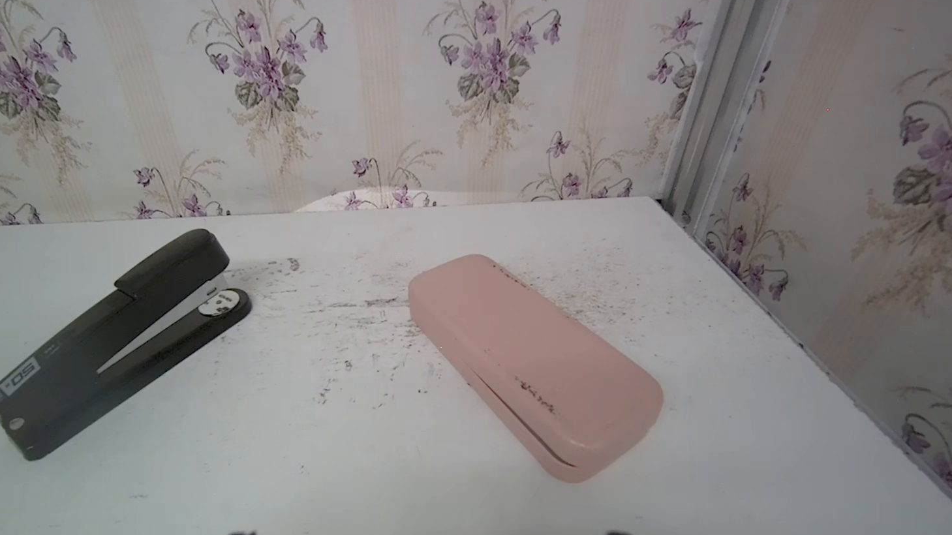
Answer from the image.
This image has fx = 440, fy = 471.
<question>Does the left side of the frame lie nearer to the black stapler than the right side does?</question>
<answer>yes</answer>
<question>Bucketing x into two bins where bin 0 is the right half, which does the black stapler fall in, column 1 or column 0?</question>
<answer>column 1</answer>
